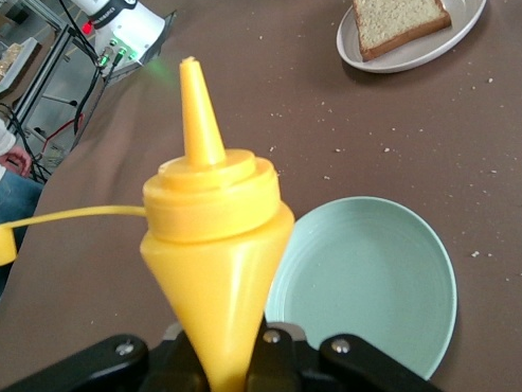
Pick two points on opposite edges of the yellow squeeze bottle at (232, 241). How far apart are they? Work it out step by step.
True size ≈ 3.8 cm
Endpoints: (146, 217), (281, 255)
Size in pixels = sqrt((281 - 146)^2 + (255 - 217)^2) = 140 px
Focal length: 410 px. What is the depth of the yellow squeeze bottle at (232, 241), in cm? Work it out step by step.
Distance from the camera = focal length * true size / size in pixels = 410 * 3.8 / 140 = 11.1 cm
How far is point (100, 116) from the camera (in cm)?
100.2
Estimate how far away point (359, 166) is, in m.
0.474
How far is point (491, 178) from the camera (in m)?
0.379
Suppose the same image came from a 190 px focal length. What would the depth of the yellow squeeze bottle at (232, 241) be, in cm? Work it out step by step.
Distance from the camera = focal length * true size / size in pixels = 190 * 3.8 / 140 = 5.2 cm
